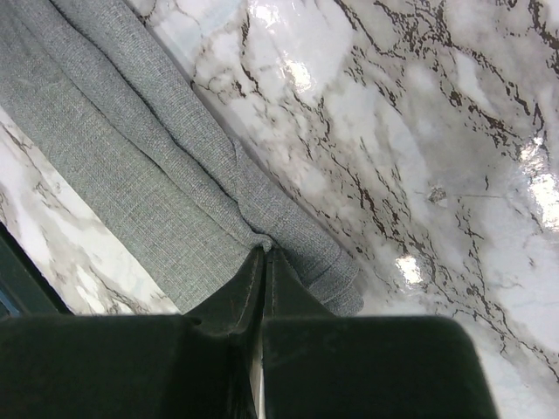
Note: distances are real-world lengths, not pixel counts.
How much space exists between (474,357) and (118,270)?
0.223 meters

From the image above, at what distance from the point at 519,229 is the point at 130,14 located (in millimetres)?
167

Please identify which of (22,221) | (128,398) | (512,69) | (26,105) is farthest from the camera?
(22,221)

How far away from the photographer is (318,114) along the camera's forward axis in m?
0.126

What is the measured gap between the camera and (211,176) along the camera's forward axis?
0.485ft

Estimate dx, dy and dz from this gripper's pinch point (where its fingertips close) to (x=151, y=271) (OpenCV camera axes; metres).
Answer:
(-0.062, 0.012, 0.029)

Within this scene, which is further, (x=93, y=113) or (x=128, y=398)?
(x=93, y=113)

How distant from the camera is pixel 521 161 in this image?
10.7 cm

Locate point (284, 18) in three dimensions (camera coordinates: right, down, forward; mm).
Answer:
(1, -66, 117)

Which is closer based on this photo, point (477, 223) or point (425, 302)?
point (477, 223)

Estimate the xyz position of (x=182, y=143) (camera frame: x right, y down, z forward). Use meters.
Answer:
(-0.042, -0.029, 0.145)

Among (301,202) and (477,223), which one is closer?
(477,223)

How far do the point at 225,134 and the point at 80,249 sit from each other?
0.148 m

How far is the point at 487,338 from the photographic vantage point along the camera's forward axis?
137 millimetres

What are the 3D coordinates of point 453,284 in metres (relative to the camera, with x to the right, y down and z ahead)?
(0.067, 0.028, 0.133)

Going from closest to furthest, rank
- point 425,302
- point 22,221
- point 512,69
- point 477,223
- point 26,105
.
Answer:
1. point 512,69
2. point 477,223
3. point 425,302
4. point 26,105
5. point 22,221

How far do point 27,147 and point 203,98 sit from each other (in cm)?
13.3

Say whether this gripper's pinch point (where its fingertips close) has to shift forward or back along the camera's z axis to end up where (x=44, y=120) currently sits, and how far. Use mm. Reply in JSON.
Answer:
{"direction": "forward", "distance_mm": 20}

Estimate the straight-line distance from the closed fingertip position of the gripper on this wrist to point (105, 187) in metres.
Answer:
0.089

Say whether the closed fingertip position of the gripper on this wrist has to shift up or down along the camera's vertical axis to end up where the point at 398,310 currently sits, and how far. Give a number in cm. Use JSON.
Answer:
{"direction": "down", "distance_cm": 2.3}

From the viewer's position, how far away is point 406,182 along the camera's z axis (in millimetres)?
124

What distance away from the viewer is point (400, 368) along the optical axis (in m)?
0.031

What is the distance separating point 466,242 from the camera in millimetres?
124

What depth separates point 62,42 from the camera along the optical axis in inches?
5.77

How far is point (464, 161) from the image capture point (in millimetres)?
114

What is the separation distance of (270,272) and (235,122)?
0.065 meters

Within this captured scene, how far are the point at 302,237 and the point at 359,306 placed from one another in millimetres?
41
